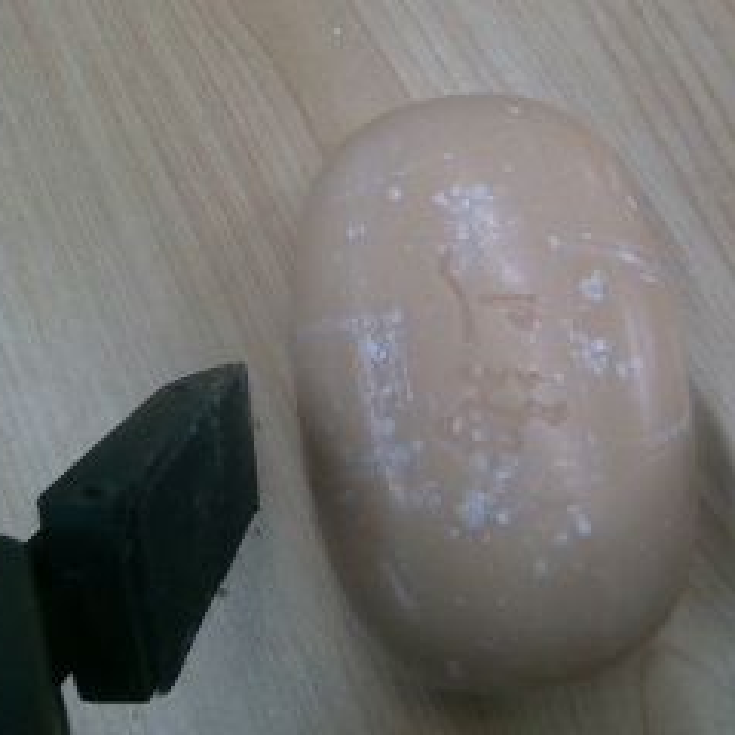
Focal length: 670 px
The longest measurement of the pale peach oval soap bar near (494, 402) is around 8.6 centimetres.
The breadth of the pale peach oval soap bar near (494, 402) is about 5.5 centimetres.
